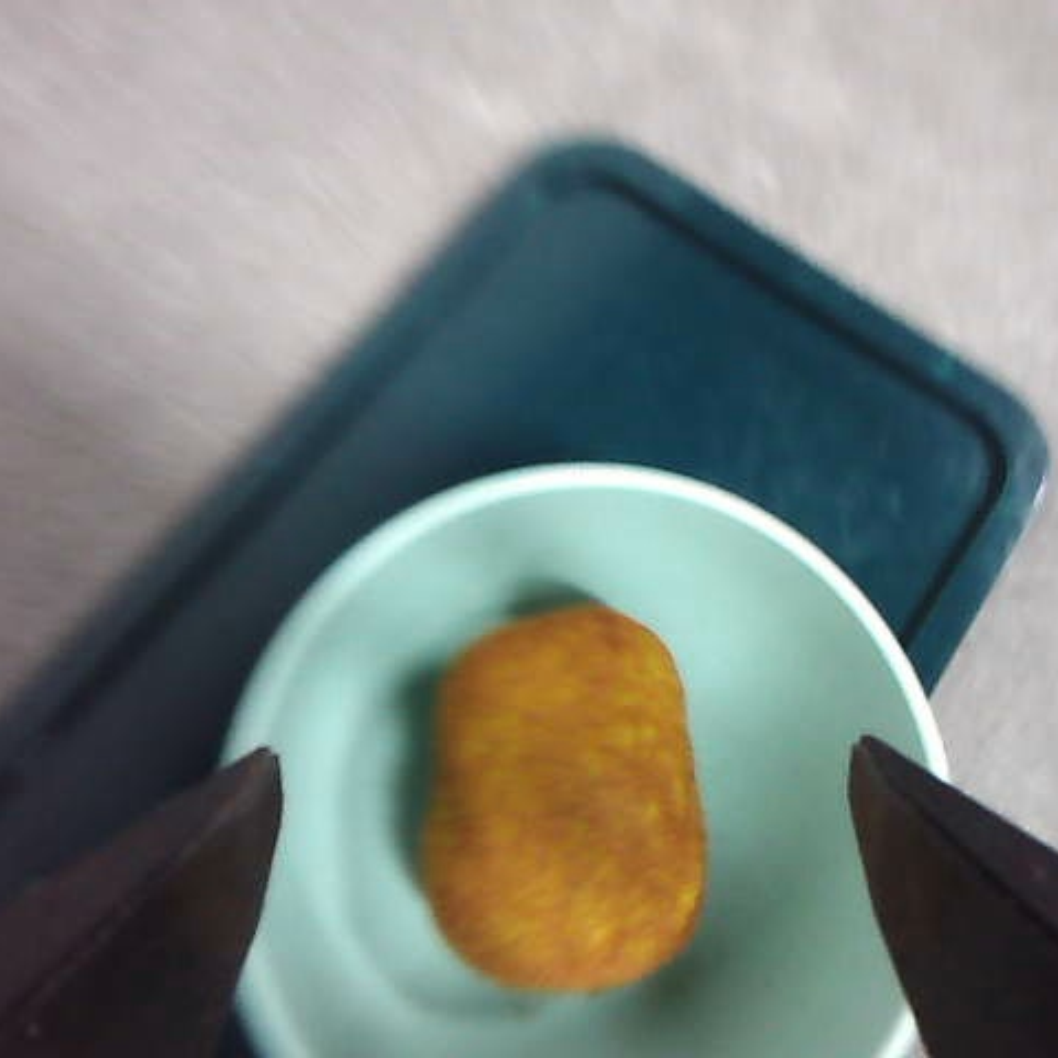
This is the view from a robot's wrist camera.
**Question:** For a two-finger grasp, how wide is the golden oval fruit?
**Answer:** 2.0 in

